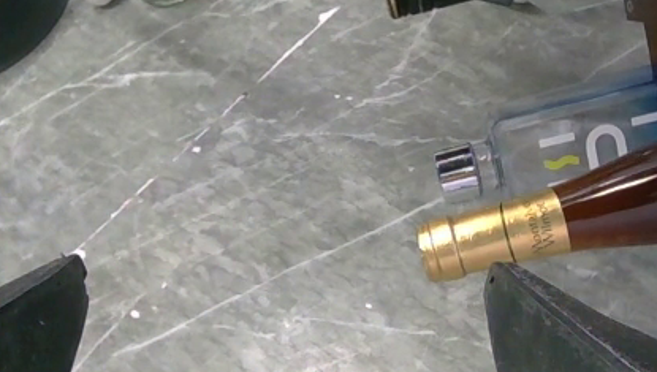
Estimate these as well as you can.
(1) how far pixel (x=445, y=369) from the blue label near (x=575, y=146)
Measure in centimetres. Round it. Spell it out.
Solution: fifteen centimetres
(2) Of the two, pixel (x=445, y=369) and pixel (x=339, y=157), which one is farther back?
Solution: pixel (x=339, y=157)
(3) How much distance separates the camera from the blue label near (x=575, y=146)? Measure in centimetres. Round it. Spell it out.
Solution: thirty-seven centimetres
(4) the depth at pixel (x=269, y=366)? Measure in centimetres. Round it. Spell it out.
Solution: forty-five centimetres
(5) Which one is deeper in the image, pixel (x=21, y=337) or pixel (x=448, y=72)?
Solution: pixel (x=448, y=72)
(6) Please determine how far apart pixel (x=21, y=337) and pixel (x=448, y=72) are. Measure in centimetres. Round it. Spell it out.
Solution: forty-six centimetres
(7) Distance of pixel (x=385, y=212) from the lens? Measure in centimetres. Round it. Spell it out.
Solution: forty-nine centimetres
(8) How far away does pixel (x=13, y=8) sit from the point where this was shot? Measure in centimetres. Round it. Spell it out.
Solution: sixty-nine centimetres
